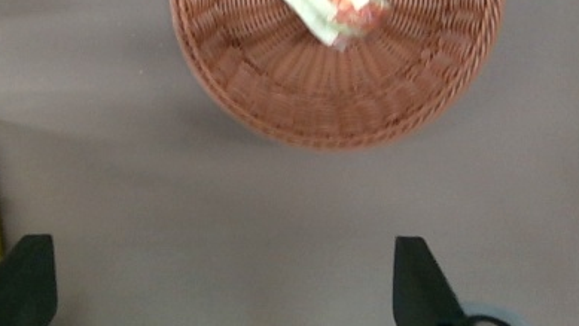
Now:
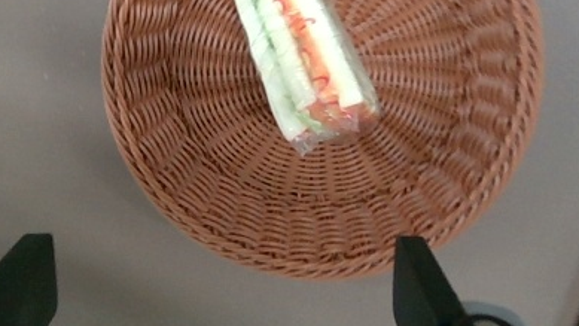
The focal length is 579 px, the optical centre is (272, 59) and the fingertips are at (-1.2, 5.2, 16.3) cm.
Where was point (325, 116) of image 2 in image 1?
[348, 20]
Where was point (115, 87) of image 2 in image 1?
[196, 57]
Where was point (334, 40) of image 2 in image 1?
out of view
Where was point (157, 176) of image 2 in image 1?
[248, 110]
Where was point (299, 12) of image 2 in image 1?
out of view
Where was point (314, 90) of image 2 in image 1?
[334, 4]
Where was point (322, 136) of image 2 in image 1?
[353, 35]
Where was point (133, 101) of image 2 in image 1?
[212, 63]
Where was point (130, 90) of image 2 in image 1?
[207, 56]
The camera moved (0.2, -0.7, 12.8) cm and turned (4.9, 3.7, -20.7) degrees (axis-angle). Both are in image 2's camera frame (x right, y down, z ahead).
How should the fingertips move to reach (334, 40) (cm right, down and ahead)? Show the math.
Same point in image 1: out of view, so can't triangulate
Depth by eye ≈ 33.0 cm
Right of the camera = (x − centre x) × depth / focal length = (334 − 272) × 33.0 / 579 = 3.5 cm
Down from the camera = (y − centre y) × depth / focal length = (40 − 59) × 33.0 / 579 = -1.1 cm
Offset = (right, down, depth) − fingertips = (3.5, -1.1, 33.0) − (-1.2, 5.2, 16.3) = (4.7, -6.3, 16.7) cm
Between the fingers? no
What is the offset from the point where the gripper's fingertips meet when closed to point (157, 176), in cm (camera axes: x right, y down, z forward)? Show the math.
Same point in image 1: (248, 110)
Lens distortion: small
With the camera's turn undone = (248, 110) rotated by (-4.9, -3.7, 20.7) degrees = (185, 141)
Disparity in y = 141 − 176 = -35 px
Pixels from centre = 141 − 59 = 82 px
Depth = (focal length × move down − pixels from centre × move ahead) / disparity = (579 × (-0.7) − 82 × 12.8) / (-35) = (-405.3 − 1049.6) / (-35) = -1454.9 / (-35) = 41.6 cm
Right of the camera = (x − centre x) × depth / focal length = (157 − 272) × 41.6 / 579 = -8.3 cm
Down from the camera = (y − centre y) × depth / focal length = (176 − 59) × 41.6 / 579 = 8.4 cm
Offset = (right, down, depth) − fingertips = (-8.3, 8.4, 41.6) − (-1.2, 5.2, 16.3) = (-7.1, 3.2, 25.3) cm
Between the fingers? no
